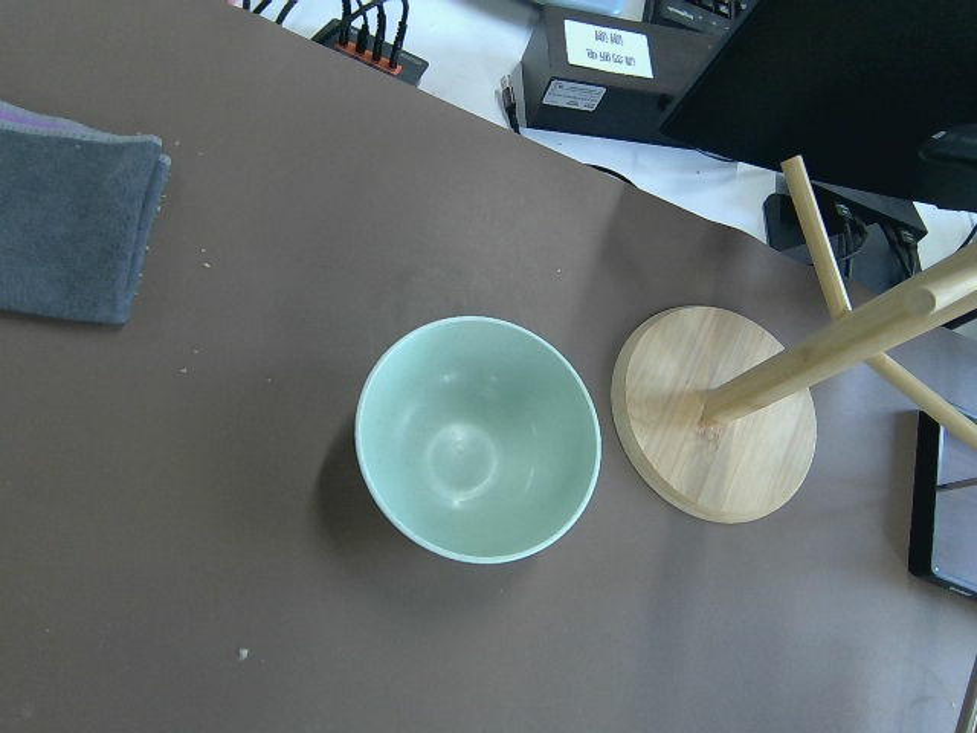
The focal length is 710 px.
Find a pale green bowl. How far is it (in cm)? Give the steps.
Pixel: (480, 431)
Edges: (478, 316), (478, 562)
Apparent size = 562 − 316 = 246 px
Actual size ≈ 13.3 cm
Depth = focal length × actual size / apparent size = 710 × 13.3 / 246 = 38.4 cm
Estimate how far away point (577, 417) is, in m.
0.400
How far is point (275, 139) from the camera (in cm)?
46.6
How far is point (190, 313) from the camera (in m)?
0.412
